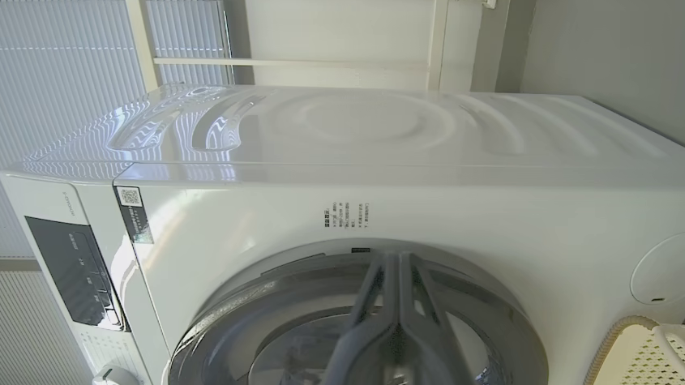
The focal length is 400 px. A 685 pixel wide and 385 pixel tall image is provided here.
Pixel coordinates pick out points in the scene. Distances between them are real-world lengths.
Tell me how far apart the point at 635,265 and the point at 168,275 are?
0.531 metres

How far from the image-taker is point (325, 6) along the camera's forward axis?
1107 mm

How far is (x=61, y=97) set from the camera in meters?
1.345

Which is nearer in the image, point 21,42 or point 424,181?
point 424,181

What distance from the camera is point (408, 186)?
1.265ft

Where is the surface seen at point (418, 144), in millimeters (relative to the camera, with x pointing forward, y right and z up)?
(448, 87, 55)

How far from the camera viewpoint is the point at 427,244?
0.416 m

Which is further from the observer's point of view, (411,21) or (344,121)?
(411,21)

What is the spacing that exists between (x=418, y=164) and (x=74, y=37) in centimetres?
130.8

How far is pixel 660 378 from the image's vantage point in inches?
19.09

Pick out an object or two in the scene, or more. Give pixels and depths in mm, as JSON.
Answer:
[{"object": "dial", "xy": [112, 384], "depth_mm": 516}, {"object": "white washing machine", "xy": [435, 216], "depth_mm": 402}]

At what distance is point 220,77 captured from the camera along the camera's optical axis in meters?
1.215

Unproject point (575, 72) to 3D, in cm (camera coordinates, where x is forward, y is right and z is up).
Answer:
(78.3, 48.7, 25.2)

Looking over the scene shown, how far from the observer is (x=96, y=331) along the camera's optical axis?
50.5cm

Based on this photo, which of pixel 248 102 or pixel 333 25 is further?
pixel 333 25

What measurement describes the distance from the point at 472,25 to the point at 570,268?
35.48 inches

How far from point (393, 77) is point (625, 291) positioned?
0.891 m

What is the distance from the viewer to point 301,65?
1173mm
